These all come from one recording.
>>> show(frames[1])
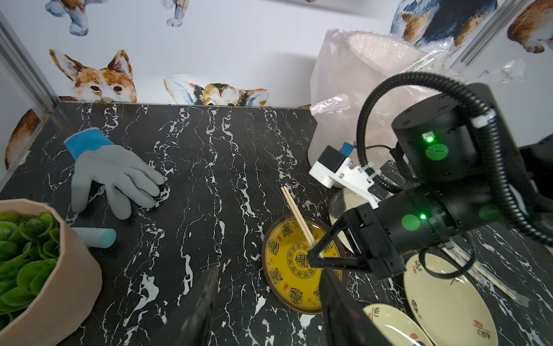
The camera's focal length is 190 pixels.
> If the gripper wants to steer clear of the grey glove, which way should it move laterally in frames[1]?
Right.
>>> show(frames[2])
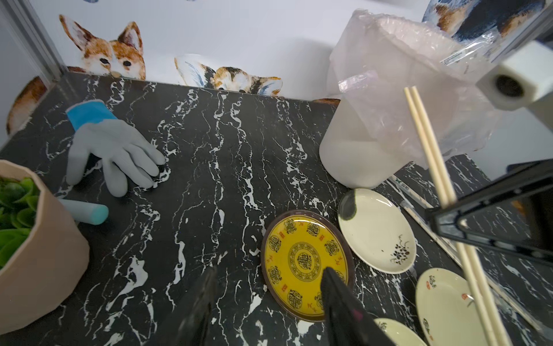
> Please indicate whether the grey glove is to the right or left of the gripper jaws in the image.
Left.
